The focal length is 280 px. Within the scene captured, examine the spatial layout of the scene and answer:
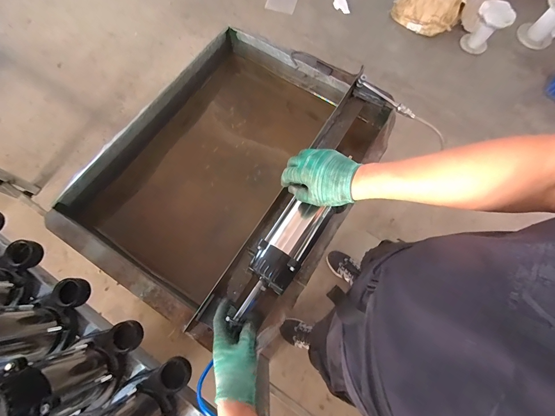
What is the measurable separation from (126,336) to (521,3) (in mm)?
2885

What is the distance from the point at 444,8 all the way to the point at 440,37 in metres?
0.16

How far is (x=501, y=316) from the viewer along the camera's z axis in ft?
0.69

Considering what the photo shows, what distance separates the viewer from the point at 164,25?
2031 millimetres

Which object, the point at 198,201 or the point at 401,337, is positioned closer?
the point at 401,337

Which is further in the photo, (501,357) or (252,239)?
(252,239)

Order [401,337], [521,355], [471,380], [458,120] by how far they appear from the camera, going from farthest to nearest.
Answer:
[458,120] → [401,337] → [471,380] → [521,355]

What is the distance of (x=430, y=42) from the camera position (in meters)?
1.88

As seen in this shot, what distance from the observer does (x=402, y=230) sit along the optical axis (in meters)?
1.43

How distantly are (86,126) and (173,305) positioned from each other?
1559mm

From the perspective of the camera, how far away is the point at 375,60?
1969 mm

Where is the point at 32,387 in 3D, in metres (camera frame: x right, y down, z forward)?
(-0.322, 0.237, 0.370)

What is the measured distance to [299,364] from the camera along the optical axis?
1286 millimetres

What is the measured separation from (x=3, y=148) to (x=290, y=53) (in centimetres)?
180.2

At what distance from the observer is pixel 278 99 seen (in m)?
0.98

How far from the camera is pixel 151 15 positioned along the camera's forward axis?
2.08 metres

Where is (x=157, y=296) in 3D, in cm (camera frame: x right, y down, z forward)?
(-25.2, 18.7, 59.1)

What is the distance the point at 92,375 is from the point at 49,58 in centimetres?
207.3

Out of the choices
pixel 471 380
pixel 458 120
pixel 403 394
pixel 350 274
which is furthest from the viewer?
pixel 458 120

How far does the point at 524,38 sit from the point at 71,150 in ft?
9.86

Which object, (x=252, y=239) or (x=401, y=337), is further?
(x=252, y=239)

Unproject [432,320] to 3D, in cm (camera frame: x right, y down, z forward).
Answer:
(14.8, 10.7, 26.6)

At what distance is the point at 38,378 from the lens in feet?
1.25
